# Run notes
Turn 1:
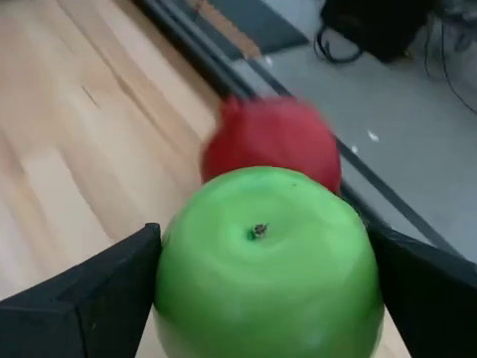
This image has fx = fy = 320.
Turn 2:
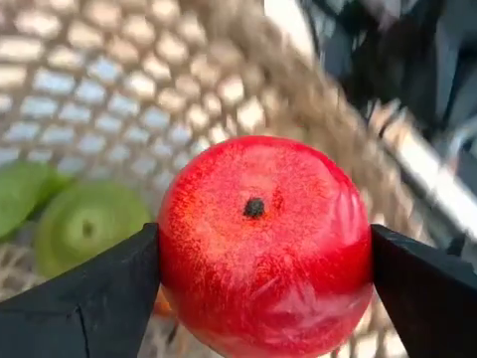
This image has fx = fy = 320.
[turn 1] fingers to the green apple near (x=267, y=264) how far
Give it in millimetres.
Around 30 mm, I'd say.
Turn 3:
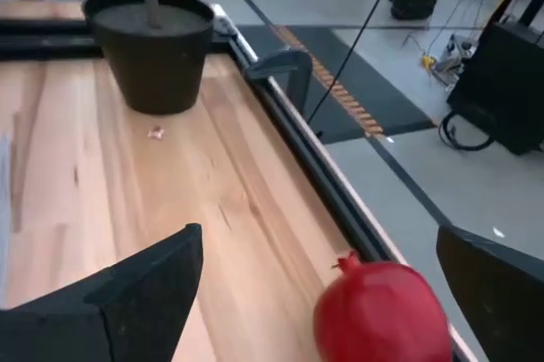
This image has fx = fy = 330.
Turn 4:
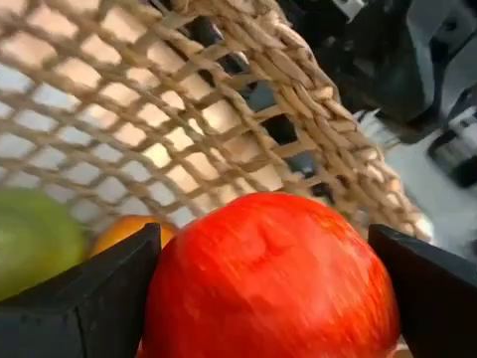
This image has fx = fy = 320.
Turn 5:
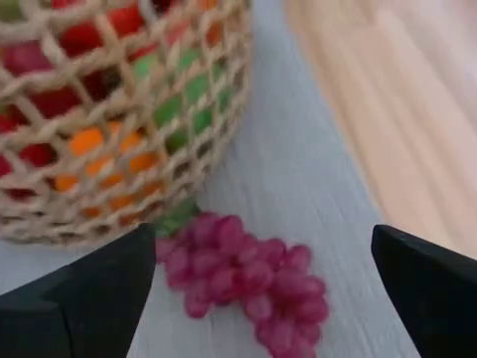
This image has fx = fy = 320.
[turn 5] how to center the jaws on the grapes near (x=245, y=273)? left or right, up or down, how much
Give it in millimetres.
Translate 7 mm to the left and 57 mm down.
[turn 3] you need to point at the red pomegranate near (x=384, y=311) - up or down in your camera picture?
Move down in the image.
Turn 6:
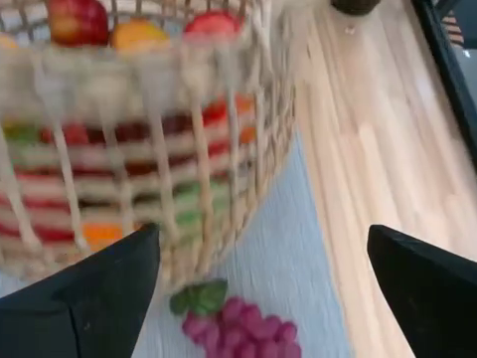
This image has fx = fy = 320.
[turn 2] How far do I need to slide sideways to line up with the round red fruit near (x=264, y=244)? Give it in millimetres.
About 4 mm to the left, I think.
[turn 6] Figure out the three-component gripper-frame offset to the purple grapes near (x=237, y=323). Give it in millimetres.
Should be 13 mm to the left, 157 mm down and 122 mm forward.
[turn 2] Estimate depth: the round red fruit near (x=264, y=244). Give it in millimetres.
Somewhere near 87 mm.
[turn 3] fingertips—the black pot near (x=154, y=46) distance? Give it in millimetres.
Distance is 268 mm.
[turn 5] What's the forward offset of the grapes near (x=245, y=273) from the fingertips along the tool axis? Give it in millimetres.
57 mm more.
